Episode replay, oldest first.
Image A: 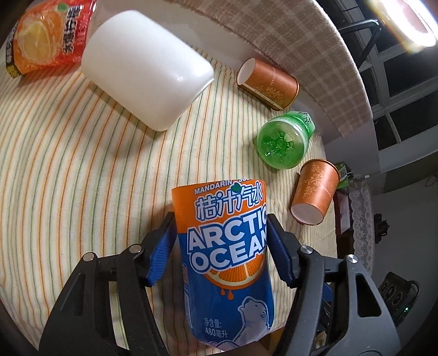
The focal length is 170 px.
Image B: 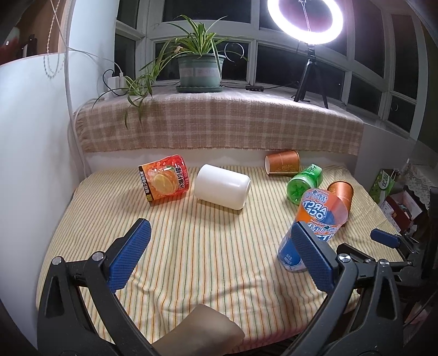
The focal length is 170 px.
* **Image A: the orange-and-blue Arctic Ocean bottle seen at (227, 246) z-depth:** 83 millimeters.
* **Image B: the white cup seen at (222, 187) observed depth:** 310 millimeters.
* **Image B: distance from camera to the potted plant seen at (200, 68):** 399 millimeters.
